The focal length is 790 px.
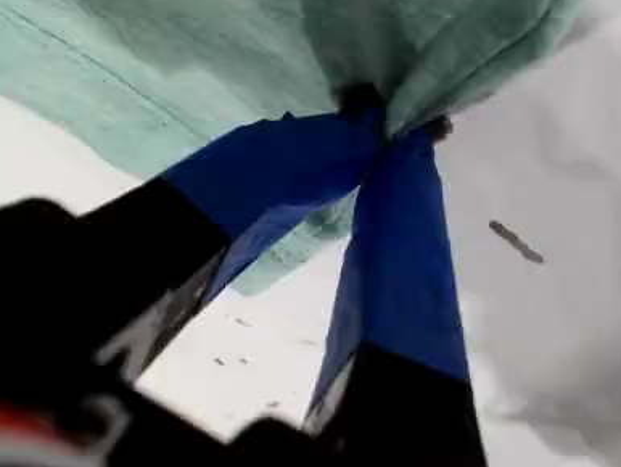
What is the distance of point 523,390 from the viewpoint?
0.200 metres

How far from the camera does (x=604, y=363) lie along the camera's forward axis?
18.2 cm

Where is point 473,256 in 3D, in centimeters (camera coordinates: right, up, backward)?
(3.4, -0.5, -16.1)

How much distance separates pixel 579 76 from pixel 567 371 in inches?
3.55

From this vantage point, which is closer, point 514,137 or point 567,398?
point 514,137

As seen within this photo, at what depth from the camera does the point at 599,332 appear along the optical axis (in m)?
0.173

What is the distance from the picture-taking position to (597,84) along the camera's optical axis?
121 millimetres

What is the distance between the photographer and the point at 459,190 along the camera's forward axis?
5.80 inches

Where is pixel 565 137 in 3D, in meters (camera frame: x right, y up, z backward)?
(0.044, 0.016, -0.131)

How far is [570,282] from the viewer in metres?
0.162

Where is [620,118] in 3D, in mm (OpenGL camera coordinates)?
(51, 19, -126)

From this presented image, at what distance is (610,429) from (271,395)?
9.4cm

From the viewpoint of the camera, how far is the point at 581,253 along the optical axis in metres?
0.154

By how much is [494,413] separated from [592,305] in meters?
0.058

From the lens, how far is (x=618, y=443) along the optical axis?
0.688 ft

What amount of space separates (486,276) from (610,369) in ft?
0.142

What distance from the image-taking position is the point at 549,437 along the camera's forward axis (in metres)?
0.216

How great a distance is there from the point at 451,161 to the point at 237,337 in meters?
0.094

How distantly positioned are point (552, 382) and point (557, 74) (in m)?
0.096
